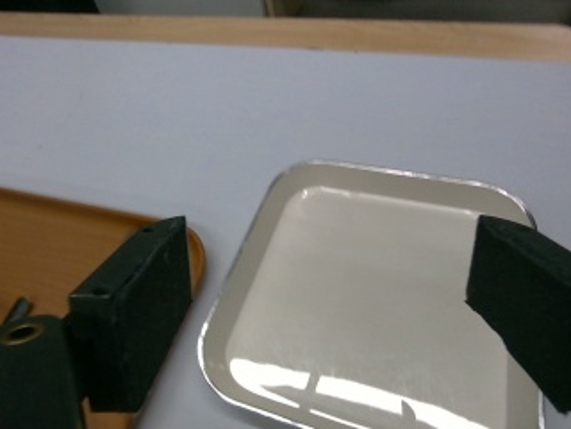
farther target (the surface at x=427, y=326, the surface at x=339, y=34) = The surface at x=339, y=34.
greater camera distance (the surface at x=395, y=92, the surface at x=329, y=354) = The surface at x=395, y=92.
Euclidean distance the surface at x=125, y=38 to the surface at x=427, y=326 = 18.2 inches.
camera range to the surface at x=147, y=24 = 19.0 inches.
